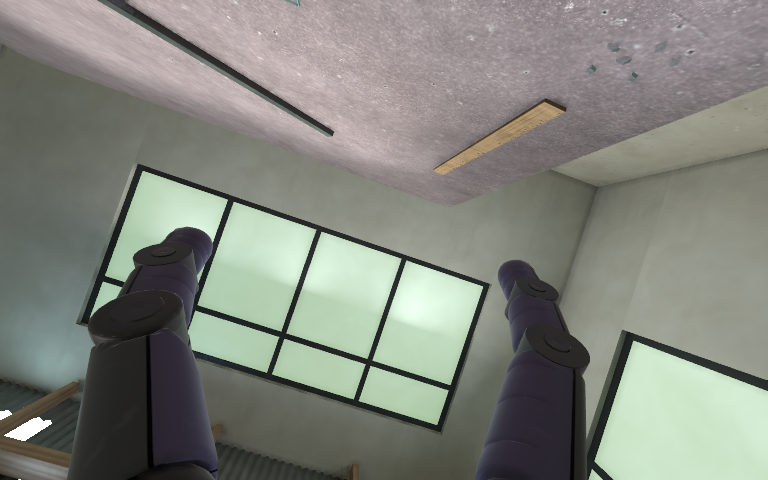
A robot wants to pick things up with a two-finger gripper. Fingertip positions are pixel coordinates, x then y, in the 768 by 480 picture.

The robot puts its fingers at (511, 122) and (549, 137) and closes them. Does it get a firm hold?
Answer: No

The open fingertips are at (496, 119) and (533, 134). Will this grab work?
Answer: Yes

